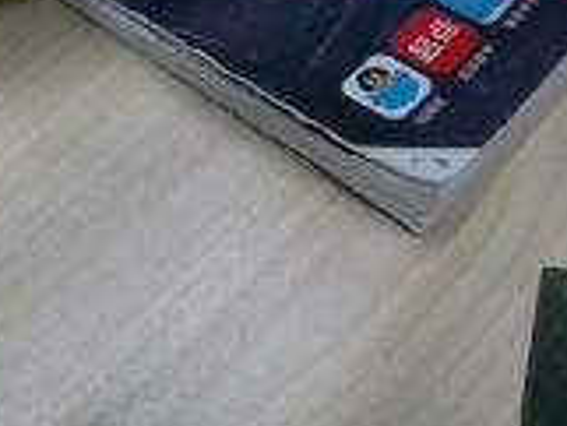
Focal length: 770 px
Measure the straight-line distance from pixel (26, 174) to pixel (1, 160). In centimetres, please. 0.6
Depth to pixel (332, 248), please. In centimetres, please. 13.3
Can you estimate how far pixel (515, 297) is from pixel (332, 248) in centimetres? 3.1
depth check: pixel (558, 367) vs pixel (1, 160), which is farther pixel (1, 160)
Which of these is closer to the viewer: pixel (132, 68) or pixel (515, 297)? pixel (515, 297)
